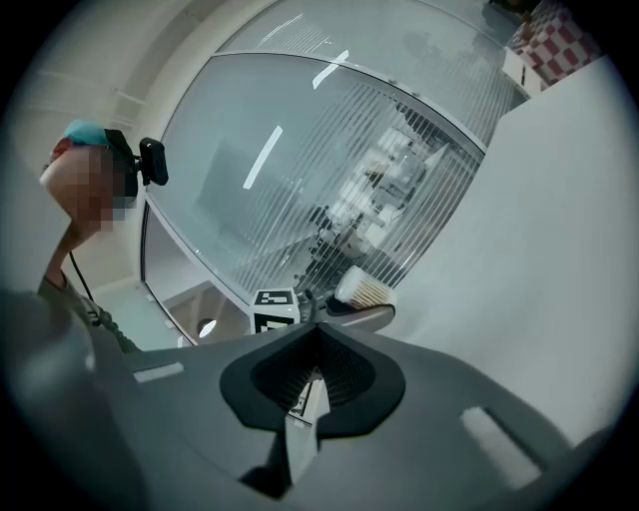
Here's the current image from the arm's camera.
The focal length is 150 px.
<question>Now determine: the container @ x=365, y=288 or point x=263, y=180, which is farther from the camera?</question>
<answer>point x=263, y=180</answer>
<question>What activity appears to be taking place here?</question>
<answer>Operating a gripper indoors</answer>
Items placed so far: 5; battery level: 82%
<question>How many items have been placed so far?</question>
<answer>So far, 5 items have been placed.</answer>
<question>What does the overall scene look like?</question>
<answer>The scene is a bright indoor space with pale walls and a large glass partition marked with horizontal stripes. A person with a blurred face and a colorful cap stands at the left, and a gray and black gripper fills the bottom of the view. A white cube with a black pattern sits near the gripper's tip, and a red and white checkered item is at the upper right.</answer>
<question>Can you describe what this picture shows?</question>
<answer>A fisheye view looks past a dark gripper toward a large glass panel with stripes, with a person wearing a cap and a head-mounted device on the left.</answer>
